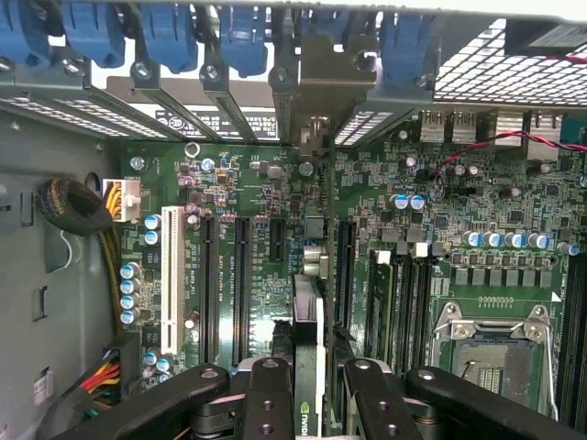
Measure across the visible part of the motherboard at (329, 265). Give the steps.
Actual size ~ 27.3 cm
Edges: (122, 252), (565, 281)
Size in the image = sqrt((565 - 122)**2 + (281 - 252)**2) = 444 px
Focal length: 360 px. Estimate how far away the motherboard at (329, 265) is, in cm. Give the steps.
Depth = focal length * actual size / size in the image = 360 * 27.3 / 444 = 22.1 cm
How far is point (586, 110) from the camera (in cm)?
18.1
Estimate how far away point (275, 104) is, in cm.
12.3
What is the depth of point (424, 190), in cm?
21.6
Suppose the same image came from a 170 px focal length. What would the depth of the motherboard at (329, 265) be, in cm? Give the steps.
Depth = focal length * actual size / size in the image = 170 * 27.3 / 444 = 10.5 cm
